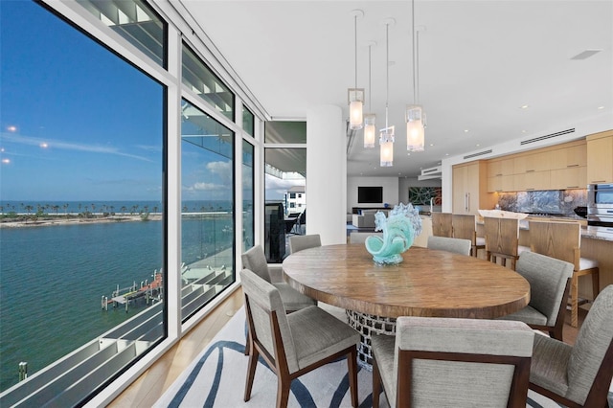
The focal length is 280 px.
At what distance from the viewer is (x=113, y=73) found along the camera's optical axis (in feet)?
6.05

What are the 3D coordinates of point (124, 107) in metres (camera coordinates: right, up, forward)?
(-1.25, 0.66, 1.94)

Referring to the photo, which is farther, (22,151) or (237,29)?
(237,29)

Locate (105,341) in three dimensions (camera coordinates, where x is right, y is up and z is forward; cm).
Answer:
(-129, -88, 181)

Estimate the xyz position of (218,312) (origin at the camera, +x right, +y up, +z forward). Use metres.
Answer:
(-0.92, -1.14, 2.95)

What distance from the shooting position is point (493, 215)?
13.7 feet

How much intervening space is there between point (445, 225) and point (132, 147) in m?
4.18

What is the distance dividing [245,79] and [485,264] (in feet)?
9.91

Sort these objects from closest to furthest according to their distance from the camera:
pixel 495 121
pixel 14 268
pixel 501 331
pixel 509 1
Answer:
pixel 501 331, pixel 14 268, pixel 509 1, pixel 495 121

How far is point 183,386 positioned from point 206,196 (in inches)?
74.5

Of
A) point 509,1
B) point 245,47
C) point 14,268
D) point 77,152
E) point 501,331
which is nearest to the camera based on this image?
point 501,331

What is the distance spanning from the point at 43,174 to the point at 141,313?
3.87 ft

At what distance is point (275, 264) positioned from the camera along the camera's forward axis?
474cm

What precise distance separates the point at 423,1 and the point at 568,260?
2.54 metres

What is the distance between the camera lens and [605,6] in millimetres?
2002

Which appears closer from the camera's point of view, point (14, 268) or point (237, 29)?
point (14, 268)

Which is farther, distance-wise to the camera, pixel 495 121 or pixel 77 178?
pixel 495 121

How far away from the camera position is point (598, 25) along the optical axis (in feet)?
7.30

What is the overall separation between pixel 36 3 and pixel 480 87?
4.08 m

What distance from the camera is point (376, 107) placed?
4199mm

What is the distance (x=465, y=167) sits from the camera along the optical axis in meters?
8.61

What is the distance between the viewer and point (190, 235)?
2.81m

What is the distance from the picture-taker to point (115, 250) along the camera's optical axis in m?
1.89
